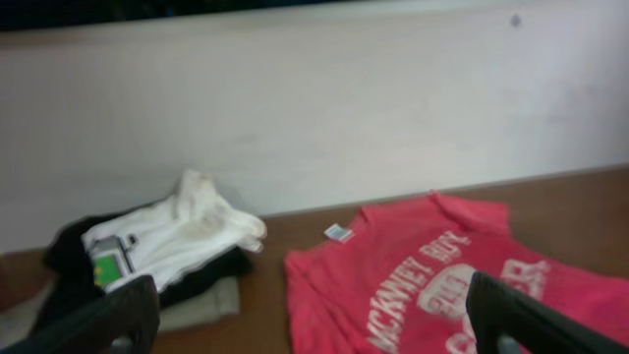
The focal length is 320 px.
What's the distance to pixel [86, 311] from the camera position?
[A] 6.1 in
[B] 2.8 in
B
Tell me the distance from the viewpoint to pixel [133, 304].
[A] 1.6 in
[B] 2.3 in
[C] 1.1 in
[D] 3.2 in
D
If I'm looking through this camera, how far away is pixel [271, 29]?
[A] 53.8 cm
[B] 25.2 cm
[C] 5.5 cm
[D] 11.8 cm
A
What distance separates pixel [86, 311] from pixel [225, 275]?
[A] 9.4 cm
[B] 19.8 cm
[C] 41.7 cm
C
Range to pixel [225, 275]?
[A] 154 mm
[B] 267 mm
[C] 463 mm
C
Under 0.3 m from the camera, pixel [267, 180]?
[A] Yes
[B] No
B
